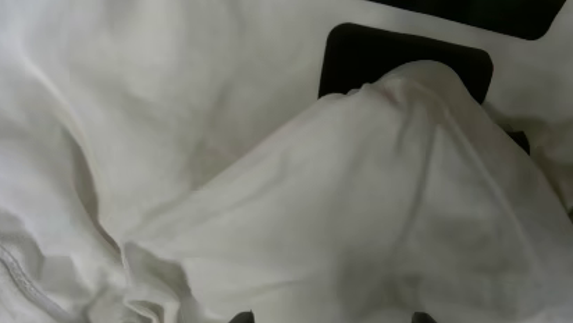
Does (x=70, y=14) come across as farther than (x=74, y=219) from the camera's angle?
No

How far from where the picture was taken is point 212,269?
0.568 feet

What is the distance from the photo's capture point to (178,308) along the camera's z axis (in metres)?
0.182

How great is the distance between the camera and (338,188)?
0.158 metres

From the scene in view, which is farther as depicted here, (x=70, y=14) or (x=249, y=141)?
(x=249, y=141)

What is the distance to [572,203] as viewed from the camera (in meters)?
0.178

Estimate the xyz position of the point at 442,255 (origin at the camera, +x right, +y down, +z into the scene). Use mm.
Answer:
(60, 36, 167)

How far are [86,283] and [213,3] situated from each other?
115mm

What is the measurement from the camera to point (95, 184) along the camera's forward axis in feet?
0.548

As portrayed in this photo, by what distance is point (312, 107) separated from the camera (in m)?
0.152

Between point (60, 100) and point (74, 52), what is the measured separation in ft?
0.056

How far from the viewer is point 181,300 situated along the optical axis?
7.15 inches

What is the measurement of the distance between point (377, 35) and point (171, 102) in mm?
74

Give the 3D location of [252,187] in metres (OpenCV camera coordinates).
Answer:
(-0.011, 0.009, 0.160)

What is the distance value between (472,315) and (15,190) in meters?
0.176

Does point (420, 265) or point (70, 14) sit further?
point (420, 265)

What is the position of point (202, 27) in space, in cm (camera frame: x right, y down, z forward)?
(-2.6, -4.3, 15.0)

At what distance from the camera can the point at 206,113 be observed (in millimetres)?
161

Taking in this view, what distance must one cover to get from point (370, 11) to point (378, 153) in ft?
0.158

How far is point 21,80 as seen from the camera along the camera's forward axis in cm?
15.3

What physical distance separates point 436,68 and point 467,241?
66mm
